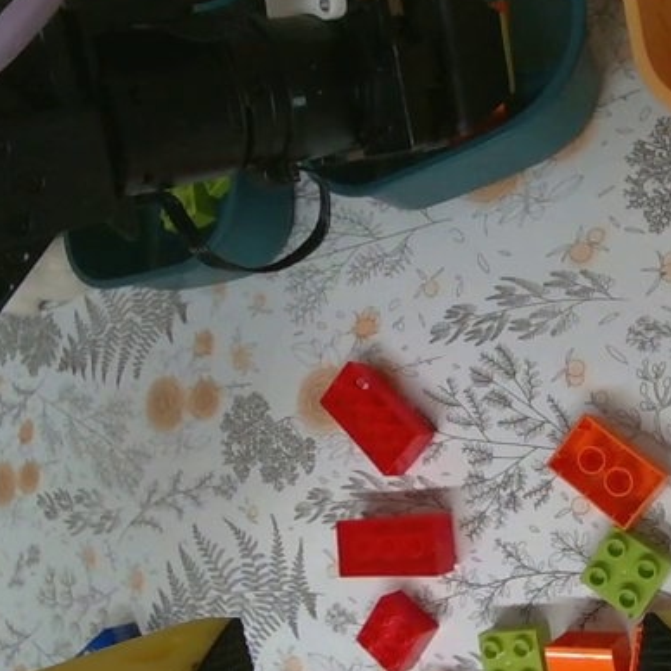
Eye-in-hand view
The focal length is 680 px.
To close the gap between the red rectangular plastic brick at <391, 433> and the small green brick at <626, 571> by moving only the red rectangular plastic brick at <391, 433>, which way should the arm slide it in the image, right or left?
Right

If the gripper drifted off the small green brick at <626, 571> and ended up over the red rectangular plastic brick at <391, 433>, which way did it drift, right or left?
Left

Which image half, right or left, should the arm drop a lid in so it shares a side with the orange lego at <595, 462>?
Right

For the quickest grab of the orange lego at <595, 462>, should the gripper parked at the left or right edge of the picture be used?
Right

